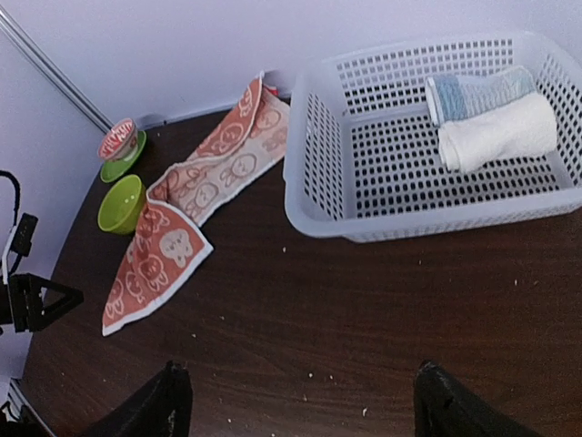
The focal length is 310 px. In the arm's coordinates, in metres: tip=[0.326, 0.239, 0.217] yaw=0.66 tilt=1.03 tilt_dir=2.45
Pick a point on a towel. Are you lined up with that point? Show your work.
Towel: pixel (518, 129)
Where the gripper would land if it went straight down: (378, 386)
Error right in the picture ~ 0.198 m
Error up in the picture ~ 0.207 m
Picture right, in the arm's axes = (cos(yaw), sin(yaw)) = (cos(0.66), sin(0.66)) = (0.790, 0.613)
Picture up, in the arm's axes = (-sin(yaw), cos(yaw)) = (-0.613, 0.790)
Move = error right * picture right + error up * picture up = 0.198 * (0.790, 0.613) + 0.207 * (-0.613, 0.790) = (0.030, 0.285) m
Target = tip + move = (0.326, 0.239) + (0.030, 0.285) = (0.356, 0.524) m
Length of the move = sqrt(0.030**2 + 0.285**2) = 0.287 m
Lined up (within 0.02 m)? 0.287 >= 0.02, so no
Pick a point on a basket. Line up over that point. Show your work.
Basket: pixel (366, 177)
Where the gripper would land if it went straight down: (378, 386)
Error right in the picture ~ 0.019 m (measured in the arm's xy plane; from this camera angle, the point appears left of the landing spot)
Error up in the picture ~ 0.238 m
Picture right, in the arm's axes = (cos(yaw), sin(yaw)) = (cos(0.66), sin(0.66)) = (0.790, 0.613)
Picture up, in the arm's axes = (-sin(yaw), cos(yaw)) = (-0.613, 0.790)
Move = error right * picture right + error up * picture up = 0.019 * (0.790, 0.613) + 0.238 * (-0.613, 0.790) = (-0.131, 0.200) m
Target = tip + move = (0.326, 0.239) + (-0.131, 0.200) = (0.195, 0.439) m
Length of the move = sqrt((-0.131)**2 + 0.200**2) = 0.239 m
Lined up before moving (within 0.02 m)? 0.239 >= 0.02, so no
